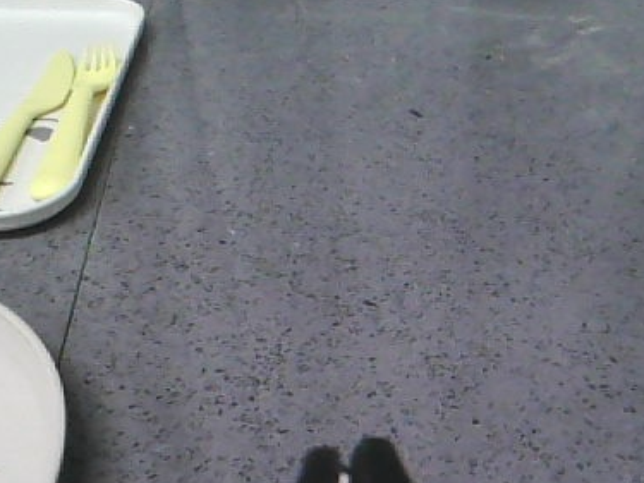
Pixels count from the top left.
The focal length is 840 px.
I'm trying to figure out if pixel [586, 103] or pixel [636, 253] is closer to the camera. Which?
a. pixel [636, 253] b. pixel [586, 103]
a
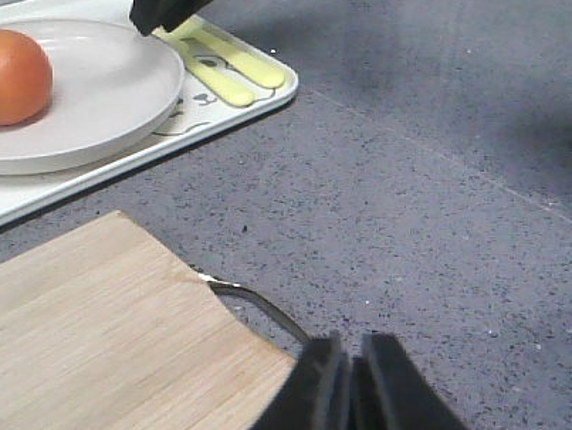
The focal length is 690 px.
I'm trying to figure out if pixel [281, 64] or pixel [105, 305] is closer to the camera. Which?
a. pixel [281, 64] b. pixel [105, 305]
b
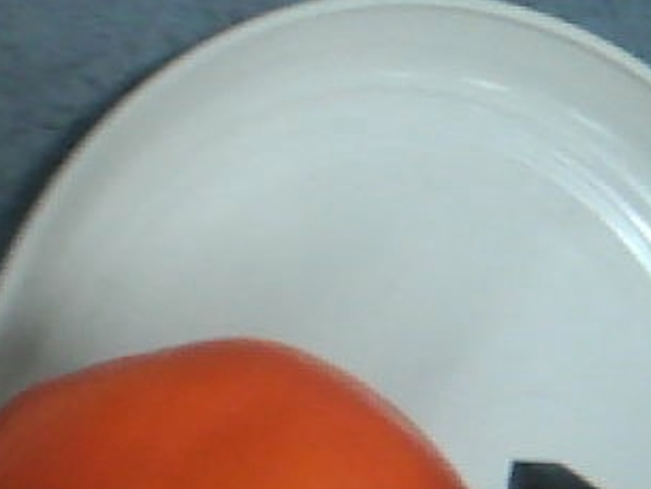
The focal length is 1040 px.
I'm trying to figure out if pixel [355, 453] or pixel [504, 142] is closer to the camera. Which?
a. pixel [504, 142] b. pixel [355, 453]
b
